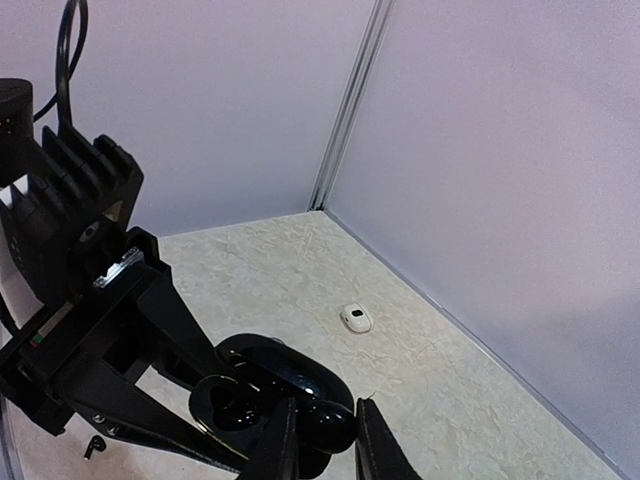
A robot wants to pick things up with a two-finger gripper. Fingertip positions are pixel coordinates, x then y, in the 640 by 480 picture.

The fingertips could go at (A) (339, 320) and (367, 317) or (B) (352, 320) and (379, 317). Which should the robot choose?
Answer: A

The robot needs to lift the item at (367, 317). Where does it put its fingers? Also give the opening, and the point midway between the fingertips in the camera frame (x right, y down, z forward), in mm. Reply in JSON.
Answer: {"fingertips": [[341, 303], [370, 339]], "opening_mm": 84, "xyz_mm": [56, 134, 544]}

